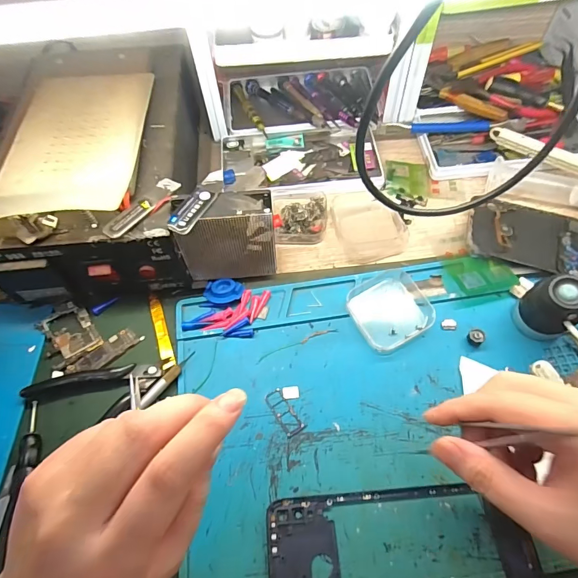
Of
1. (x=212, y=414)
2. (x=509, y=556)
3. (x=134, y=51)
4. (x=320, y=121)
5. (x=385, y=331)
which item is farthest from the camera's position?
(x=320, y=121)

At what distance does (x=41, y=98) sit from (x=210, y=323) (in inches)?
9.67

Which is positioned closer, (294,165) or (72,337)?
(72,337)

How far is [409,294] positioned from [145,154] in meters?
0.263

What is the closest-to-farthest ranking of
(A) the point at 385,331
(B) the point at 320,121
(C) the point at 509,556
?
(C) the point at 509,556
(A) the point at 385,331
(B) the point at 320,121

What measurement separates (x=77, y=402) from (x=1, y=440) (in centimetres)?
6.3

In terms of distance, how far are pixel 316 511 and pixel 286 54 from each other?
1.414ft

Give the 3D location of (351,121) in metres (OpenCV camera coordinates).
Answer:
(0.071, -0.189, 0.449)

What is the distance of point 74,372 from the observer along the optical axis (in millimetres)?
320

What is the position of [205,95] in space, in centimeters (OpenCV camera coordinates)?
(-8.8, -20.3, 41.6)

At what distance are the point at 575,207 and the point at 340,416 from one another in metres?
0.327

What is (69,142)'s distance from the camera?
314 mm

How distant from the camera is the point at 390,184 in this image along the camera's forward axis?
1.387ft

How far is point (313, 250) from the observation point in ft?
1.267

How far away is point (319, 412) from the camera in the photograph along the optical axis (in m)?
0.296

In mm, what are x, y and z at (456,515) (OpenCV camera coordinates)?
(118, 160, 254)

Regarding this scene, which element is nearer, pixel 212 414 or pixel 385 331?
pixel 212 414

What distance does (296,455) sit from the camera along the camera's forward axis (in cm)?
27.9

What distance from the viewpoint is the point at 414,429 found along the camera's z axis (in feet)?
0.937

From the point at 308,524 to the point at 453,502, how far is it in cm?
10.5

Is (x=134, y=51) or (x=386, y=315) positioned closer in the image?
(x=386, y=315)

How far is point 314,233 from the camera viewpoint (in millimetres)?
391

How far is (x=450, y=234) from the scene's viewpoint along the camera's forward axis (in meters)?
0.385
